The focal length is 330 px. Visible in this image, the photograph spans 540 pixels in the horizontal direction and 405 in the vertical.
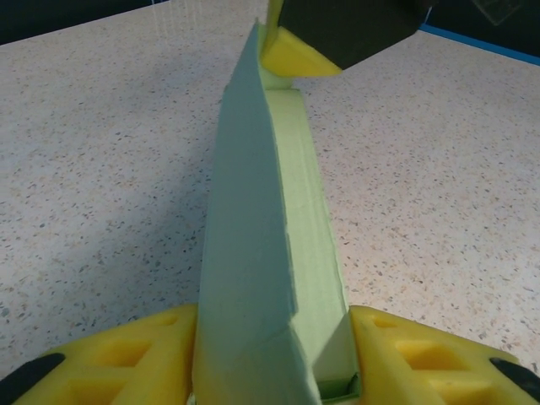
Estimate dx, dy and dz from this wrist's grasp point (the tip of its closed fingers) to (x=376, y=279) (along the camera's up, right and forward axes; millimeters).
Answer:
(-17, 69, 124)

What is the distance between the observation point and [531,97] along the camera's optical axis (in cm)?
40.8

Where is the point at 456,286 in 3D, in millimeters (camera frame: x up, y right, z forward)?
(-56, 124, 216)

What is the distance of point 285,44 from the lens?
0.135 metres

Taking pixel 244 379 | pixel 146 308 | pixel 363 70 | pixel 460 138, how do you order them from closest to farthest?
1. pixel 244 379
2. pixel 146 308
3. pixel 460 138
4. pixel 363 70

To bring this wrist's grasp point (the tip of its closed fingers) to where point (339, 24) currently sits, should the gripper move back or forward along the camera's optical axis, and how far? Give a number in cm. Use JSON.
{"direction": "forward", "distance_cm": 3.6}

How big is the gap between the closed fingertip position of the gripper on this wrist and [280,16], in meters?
0.113

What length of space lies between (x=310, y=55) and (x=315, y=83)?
270mm

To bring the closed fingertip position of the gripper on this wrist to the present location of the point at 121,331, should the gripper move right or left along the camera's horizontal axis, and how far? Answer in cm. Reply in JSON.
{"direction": "left", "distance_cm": 3.5}

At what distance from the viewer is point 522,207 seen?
0.271m

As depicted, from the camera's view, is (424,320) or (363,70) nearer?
(424,320)

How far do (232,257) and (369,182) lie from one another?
21.1 centimetres

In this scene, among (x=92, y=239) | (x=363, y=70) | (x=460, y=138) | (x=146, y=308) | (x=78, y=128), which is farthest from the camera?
(x=363, y=70)

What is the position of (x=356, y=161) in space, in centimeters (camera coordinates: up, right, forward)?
(3.7, 7.9, 29.8)

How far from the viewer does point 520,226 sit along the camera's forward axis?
0.257 meters

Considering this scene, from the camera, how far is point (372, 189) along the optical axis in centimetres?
27.5

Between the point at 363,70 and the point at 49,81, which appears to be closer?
the point at 49,81

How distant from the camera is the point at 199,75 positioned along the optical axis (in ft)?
1.268

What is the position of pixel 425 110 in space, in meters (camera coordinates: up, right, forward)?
(0.103, 0.176, 0.369)

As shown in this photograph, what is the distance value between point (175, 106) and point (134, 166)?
0.096m

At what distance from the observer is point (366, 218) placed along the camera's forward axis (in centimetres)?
25.3

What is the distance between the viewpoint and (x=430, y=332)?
0.072 metres

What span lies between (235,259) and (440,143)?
0.306 m

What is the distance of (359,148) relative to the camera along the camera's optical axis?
311 mm

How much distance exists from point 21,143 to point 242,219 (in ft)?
0.924

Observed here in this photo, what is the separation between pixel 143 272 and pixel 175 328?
0.146 m

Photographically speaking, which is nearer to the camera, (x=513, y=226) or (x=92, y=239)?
(x=92, y=239)
